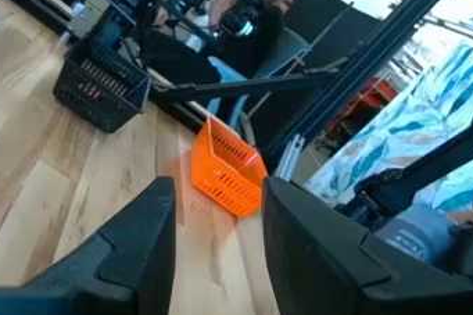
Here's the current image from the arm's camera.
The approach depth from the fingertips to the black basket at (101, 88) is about 41.3 cm.
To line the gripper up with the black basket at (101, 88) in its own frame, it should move 10.7 cm left and 8.8 cm down.
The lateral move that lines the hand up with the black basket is 10.7 cm left.
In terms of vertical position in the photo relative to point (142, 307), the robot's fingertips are further up.
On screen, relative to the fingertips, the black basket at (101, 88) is higher.
